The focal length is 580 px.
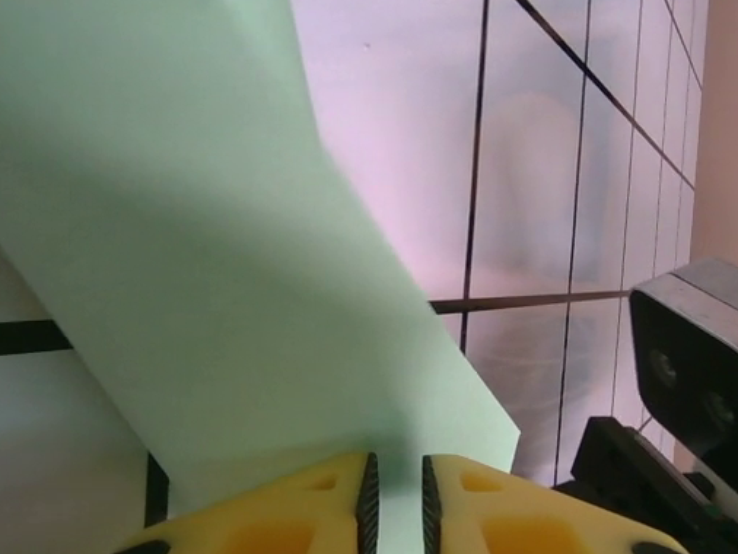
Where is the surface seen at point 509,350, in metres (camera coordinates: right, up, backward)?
(0.049, -0.026, -0.200)

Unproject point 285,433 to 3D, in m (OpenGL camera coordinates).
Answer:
(-0.012, -0.023, -0.086)

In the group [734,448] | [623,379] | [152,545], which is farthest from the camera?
[623,379]

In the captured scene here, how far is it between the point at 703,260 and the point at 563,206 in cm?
10.2

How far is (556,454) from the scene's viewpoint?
254 millimetres

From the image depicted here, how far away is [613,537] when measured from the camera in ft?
0.208

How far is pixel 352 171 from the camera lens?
0.401 ft

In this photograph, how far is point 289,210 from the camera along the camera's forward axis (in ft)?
0.268

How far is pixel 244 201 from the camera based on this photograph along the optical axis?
0.255ft

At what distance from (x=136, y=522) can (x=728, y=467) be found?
0.398 ft

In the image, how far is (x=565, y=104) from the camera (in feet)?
0.749

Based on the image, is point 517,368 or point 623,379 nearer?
point 517,368

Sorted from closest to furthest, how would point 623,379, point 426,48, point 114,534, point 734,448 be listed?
point 114,534 → point 734,448 → point 426,48 → point 623,379

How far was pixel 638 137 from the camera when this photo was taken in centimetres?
33.9

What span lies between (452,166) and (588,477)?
10.6 cm

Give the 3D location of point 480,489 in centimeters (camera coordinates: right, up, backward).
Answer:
(1.5, -2.9, -7.8)

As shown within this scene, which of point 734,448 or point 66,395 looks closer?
point 66,395

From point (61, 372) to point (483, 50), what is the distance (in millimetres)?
140

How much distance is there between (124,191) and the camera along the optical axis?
0.072 m

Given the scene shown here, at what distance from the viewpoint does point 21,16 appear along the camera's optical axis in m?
0.069

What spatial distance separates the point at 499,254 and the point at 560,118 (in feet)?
0.247

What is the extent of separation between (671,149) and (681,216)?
0.294 feet

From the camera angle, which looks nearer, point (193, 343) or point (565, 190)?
point (193, 343)
